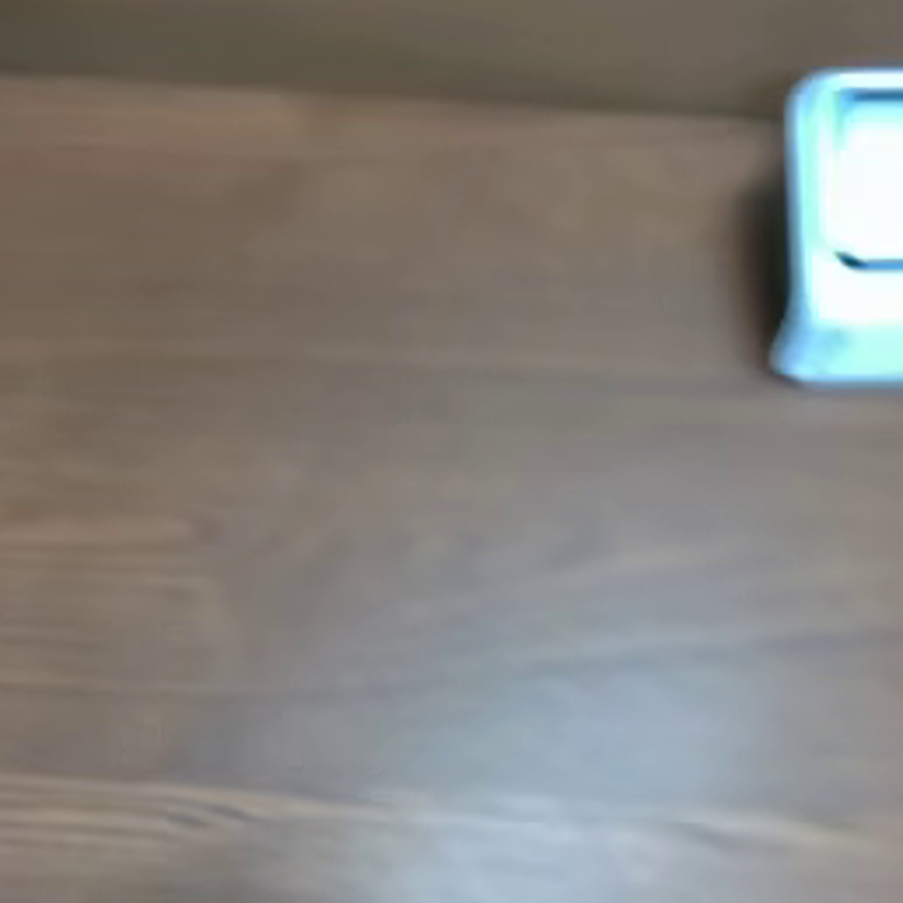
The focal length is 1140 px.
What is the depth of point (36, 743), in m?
0.487
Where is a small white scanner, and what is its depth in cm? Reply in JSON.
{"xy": [894, 313], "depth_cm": 51.1}
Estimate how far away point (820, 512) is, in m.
0.540
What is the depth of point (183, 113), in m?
0.605
